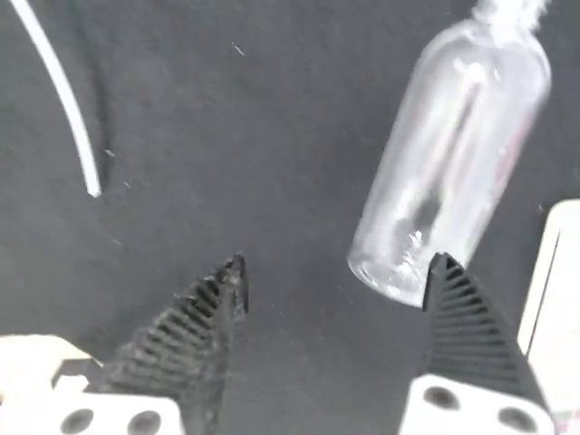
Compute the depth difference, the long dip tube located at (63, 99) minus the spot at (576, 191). -33 millimetres.
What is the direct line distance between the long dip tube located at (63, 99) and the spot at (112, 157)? 25 millimetres.
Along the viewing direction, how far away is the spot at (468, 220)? 153 millimetres.
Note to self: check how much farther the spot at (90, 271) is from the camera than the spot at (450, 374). 89 millimetres.
